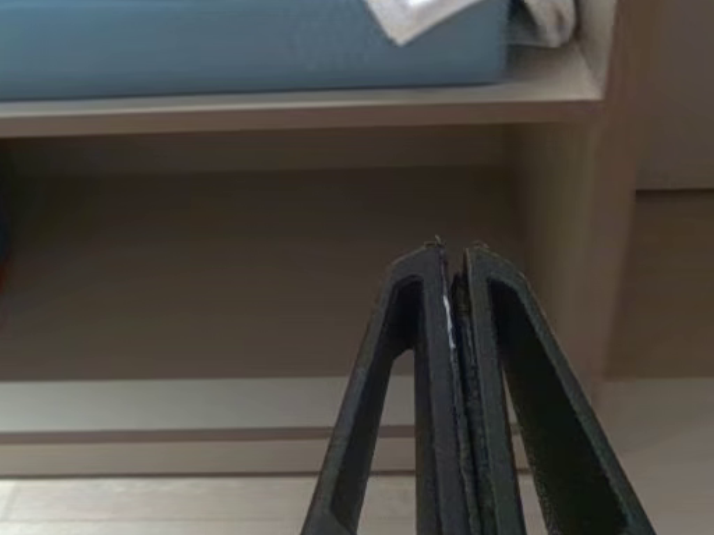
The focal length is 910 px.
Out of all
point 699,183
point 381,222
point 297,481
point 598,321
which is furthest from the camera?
point 699,183

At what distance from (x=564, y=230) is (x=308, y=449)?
0.33m

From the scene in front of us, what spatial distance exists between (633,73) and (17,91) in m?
0.47

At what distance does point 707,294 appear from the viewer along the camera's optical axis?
1141 millimetres

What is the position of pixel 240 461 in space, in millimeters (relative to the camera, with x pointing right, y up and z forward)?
(-119, -202, 934)

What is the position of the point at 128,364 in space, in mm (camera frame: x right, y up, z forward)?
(-246, -105, 983)

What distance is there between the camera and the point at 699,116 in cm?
125.7

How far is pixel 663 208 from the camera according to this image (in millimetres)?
1288

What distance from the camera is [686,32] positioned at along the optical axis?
46.63 inches

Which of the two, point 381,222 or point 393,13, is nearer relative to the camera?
point 393,13

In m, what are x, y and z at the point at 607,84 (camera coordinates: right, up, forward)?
(0.188, 0.137, 0.680)

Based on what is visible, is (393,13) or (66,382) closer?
(393,13)

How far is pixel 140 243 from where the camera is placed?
1.15 m

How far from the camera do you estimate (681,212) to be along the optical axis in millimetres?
1281

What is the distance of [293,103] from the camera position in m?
0.70

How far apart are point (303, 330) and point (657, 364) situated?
0.41m

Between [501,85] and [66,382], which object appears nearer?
[501,85]

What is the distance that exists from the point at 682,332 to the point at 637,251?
0.16 metres

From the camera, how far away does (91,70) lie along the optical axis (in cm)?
70.6

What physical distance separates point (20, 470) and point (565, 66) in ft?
2.23

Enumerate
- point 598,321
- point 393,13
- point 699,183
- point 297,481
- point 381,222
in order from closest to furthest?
point 393,13 → point 598,321 → point 297,481 → point 381,222 → point 699,183

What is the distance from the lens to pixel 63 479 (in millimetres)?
952

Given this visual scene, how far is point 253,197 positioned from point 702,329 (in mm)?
601
